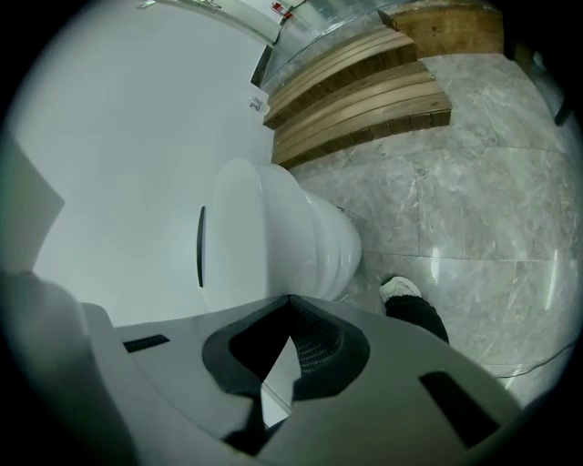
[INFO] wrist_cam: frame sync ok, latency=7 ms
What's the depth of the shoe @ 401,288 in this frame? Tell me briefly.
Answer: Somewhere near 396 mm.
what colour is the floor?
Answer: The floor is grey.
how far away is pixel 257,111 from the camera in this shot
Tell me briefly.
Answer: Approximately 801 mm.
Depth to pixel 385,298, please. Answer in a sentence.
Answer: The depth is 424 mm.
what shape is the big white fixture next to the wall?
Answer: It's rounded, with smooth curved sides.
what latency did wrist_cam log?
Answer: It logged a latency of 7 ms.
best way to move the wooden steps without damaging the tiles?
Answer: Lift them, don't drag.
Depth check: which is nearer the camera, pixel 289,149 or pixel 209,153? Answer in a sentence.
Answer: Pretty sure it's pixel 209,153.
